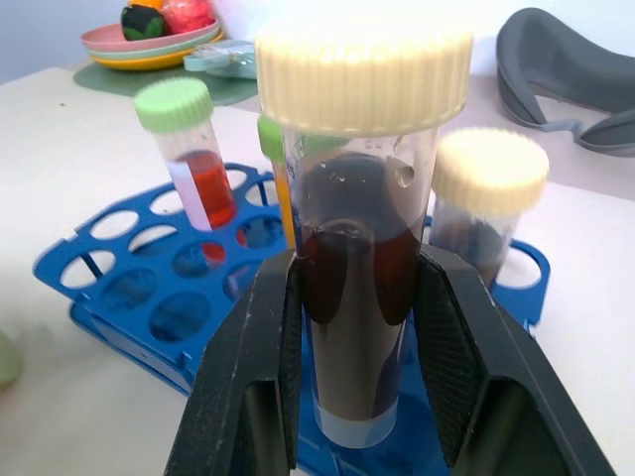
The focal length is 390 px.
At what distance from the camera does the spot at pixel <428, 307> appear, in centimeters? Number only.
8.1
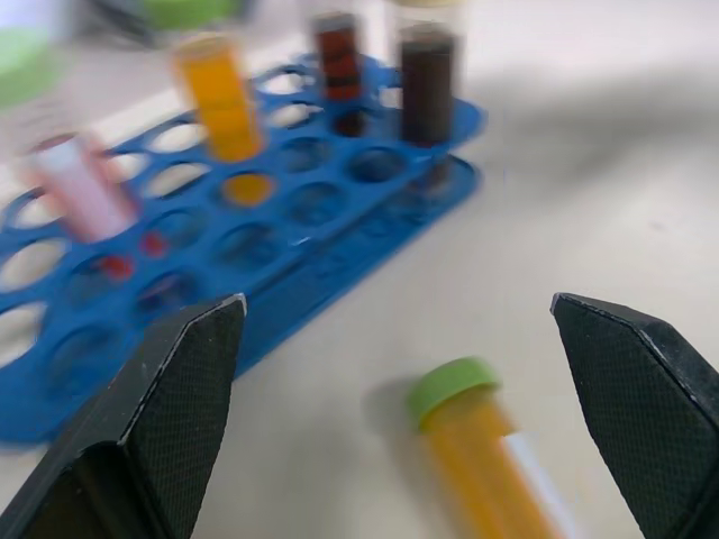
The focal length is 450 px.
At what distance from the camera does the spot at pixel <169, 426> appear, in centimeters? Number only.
6.4
